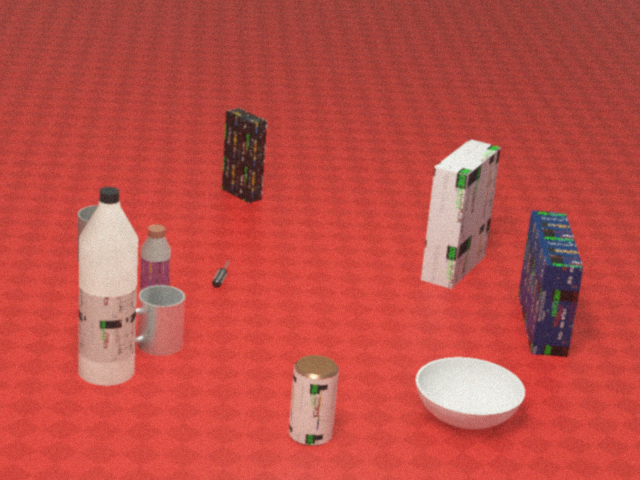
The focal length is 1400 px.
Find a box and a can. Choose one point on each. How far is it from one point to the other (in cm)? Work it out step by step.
Box: pixel (244, 155), depth ~ 282.8 cm
Can: pixel (313, 400), depth ~ 203.5 cm
Gap in the image plane ~ 42.8 cm
Depth gap = 282.8 - 203.5 = 79.3 cm
Distance = sqrt(gap in the image plane**2 + depth gap**2) = sqrt(42.8**2 + 79.3**2) = 90.1 cm
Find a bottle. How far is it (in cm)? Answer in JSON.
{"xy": [155, 259], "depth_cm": 240.8}
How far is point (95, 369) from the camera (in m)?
2.17
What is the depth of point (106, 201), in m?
2.08
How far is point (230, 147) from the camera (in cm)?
285.4
